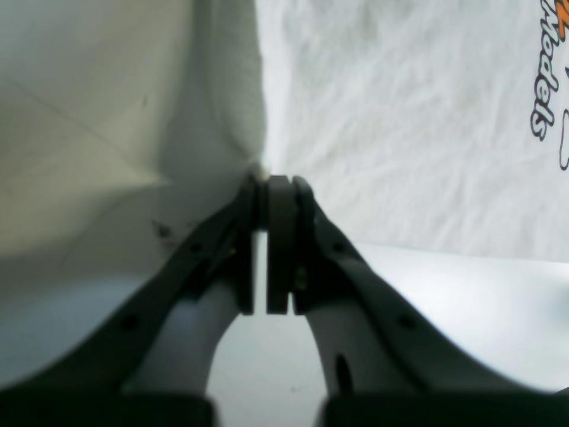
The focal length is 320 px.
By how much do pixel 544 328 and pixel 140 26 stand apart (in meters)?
0.329

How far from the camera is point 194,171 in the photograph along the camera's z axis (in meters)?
0.106

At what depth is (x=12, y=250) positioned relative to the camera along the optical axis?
0.082 m

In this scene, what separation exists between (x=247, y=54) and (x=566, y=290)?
0.319 meters

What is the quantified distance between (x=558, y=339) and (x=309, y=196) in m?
0.298

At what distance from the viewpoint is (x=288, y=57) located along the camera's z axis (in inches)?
4.81

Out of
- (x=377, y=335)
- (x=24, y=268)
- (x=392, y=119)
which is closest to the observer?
(x=377, y=335)

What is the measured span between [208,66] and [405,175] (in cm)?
10.4

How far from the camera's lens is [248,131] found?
0.116 meters

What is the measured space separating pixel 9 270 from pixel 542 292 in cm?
31.9

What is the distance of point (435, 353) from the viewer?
5.8 centimetres

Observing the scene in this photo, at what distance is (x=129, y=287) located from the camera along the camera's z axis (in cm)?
9.8

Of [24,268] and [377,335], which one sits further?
[24,268]

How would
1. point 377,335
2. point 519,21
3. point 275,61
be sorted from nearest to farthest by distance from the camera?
point 377,335
point 275,61
point 519,21

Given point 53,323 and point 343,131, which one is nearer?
point 53,323

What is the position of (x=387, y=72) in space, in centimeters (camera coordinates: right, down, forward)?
(4.7, -6.4, 15.0)

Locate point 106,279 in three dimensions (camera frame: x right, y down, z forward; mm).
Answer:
(-54, 20, 94)

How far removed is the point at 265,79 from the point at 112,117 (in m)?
0.054

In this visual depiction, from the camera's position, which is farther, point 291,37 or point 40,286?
point 291,37

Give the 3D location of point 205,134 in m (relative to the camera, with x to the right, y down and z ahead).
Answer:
(-0.027, -0.026, 0.108)

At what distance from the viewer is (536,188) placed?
23.3 cm

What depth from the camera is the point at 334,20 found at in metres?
0.132

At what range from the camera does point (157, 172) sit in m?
0.100
